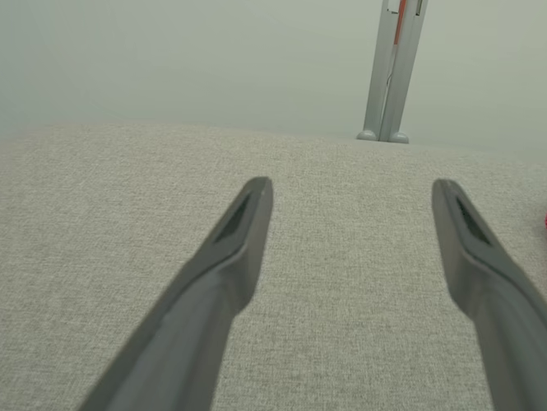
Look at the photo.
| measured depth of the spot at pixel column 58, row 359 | 22.5 cm |
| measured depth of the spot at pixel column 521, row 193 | 35.2 cm |
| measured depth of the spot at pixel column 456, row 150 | 43.7 cm |
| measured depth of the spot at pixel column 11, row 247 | 29.3 cm |
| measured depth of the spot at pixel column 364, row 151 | 42.2 cm |
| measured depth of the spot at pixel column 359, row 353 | 22.1 cm |
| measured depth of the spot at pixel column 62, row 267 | 27.5 cm |
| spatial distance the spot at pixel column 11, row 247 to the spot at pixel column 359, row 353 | 23.4 cm |
